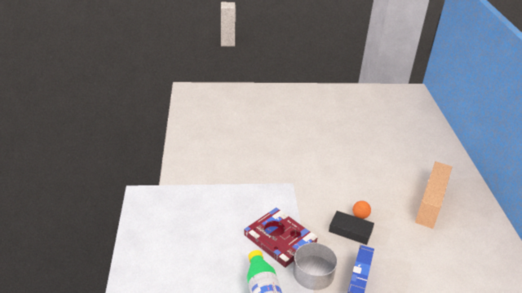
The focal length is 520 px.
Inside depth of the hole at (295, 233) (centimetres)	1.3 cm
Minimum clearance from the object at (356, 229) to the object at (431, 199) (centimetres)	10.7 cm
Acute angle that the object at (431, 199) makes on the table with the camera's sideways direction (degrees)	65 degrees
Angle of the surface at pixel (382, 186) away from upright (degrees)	90 degrees
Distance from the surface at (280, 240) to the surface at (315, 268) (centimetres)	9.6 cm
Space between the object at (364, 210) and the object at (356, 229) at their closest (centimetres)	1.0 cm
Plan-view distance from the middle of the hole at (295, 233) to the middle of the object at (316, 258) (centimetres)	9.6 cm
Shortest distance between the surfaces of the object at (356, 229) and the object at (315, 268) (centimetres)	8.3 cm
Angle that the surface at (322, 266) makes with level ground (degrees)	0 degrees
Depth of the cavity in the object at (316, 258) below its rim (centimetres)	3.8 cm
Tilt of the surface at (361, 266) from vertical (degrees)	90 degrees
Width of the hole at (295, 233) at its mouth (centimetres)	2.5 cm
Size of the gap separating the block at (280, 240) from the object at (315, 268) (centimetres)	0.7 cm
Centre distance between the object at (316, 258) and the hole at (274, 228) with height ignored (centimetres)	13.2 cm
